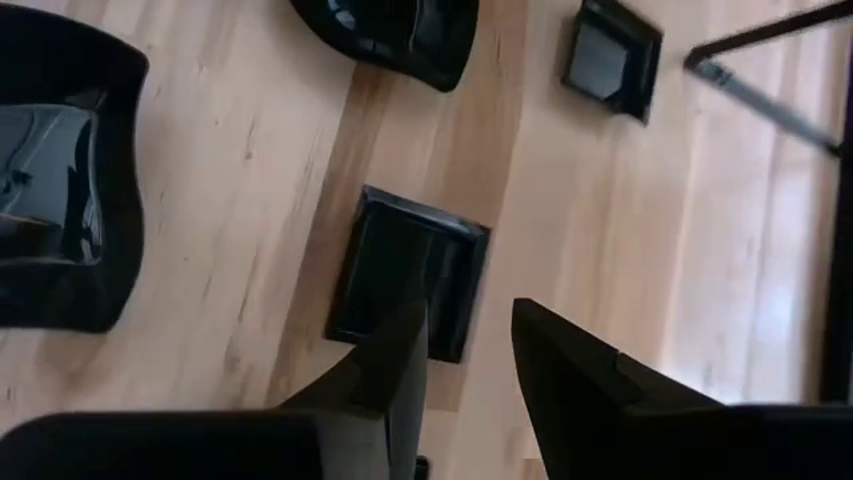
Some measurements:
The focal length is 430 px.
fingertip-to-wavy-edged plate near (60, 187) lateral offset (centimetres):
left 13.1
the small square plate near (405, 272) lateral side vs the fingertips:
left
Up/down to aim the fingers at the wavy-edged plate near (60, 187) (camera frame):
up
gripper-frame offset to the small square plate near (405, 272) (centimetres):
left 2.3, down 2.5 and forward 7.9
